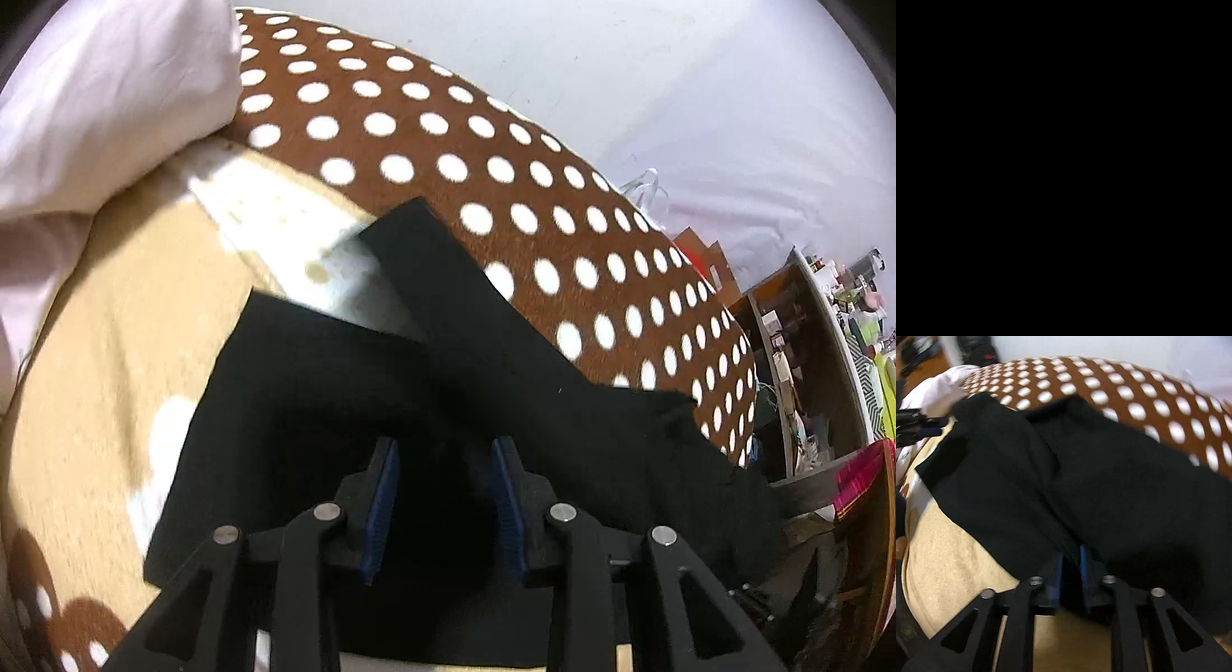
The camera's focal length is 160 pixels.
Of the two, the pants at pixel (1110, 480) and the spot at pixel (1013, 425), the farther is the spot at pixel (1013, 425).
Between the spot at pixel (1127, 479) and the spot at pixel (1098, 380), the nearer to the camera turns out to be the spot at pixel (1127, 479).
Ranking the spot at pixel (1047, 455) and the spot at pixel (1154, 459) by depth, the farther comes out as the spot at pixel (1047, 455).
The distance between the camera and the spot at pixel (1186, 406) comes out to 16 cm.
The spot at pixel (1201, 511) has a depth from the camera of 11 cm.
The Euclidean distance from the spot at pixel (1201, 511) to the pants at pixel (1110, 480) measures 10 cm.
